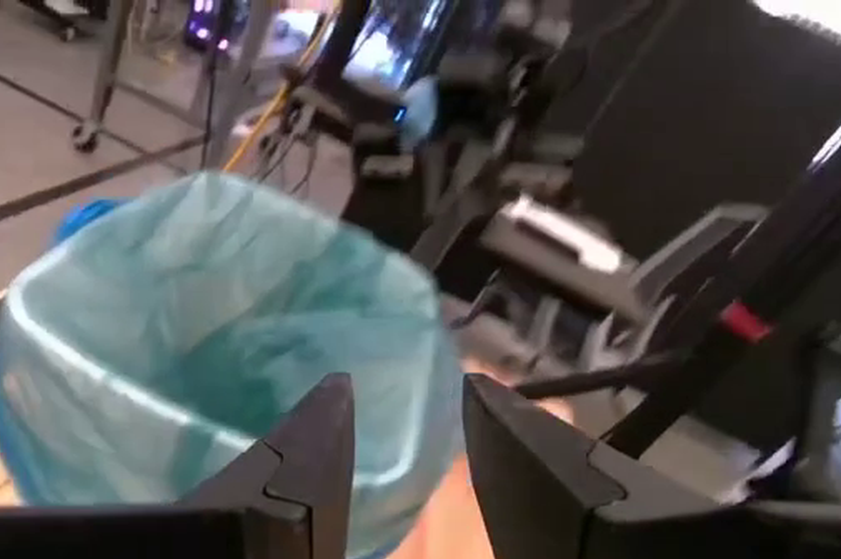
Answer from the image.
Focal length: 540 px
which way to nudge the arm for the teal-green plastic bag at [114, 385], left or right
It's left for the teal-green plastic bag at [114, 385].

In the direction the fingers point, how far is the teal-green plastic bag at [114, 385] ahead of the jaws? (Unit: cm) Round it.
Roughly 9 cm.

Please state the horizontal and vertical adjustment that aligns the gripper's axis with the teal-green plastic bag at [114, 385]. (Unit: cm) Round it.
Move the gripper 11 cm left and 4 cm down.

